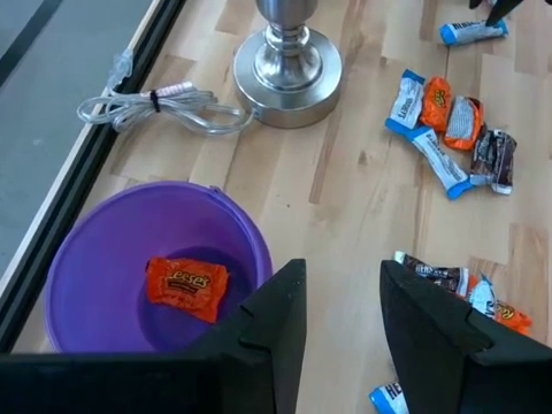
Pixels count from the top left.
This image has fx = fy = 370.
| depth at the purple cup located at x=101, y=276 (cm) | 31.3 |
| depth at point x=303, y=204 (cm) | 40.2 |
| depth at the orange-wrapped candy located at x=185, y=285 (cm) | 35.7 |
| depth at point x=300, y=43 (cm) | 38.7 |
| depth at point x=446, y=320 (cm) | 6.6 |
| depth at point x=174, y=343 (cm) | 35.3 |
